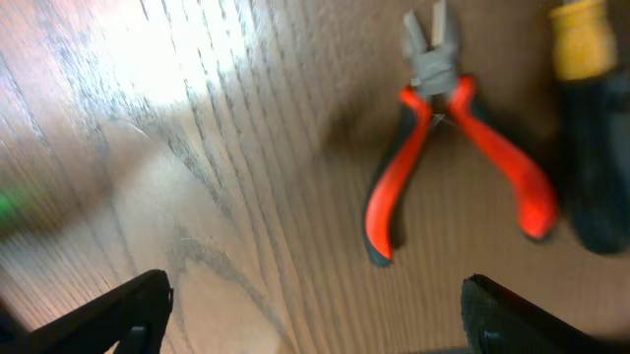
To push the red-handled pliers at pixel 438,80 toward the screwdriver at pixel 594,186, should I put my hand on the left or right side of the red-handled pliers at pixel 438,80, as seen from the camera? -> Left.
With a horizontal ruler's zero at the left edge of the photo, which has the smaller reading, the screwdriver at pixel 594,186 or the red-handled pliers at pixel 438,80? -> The red-handled pliers.
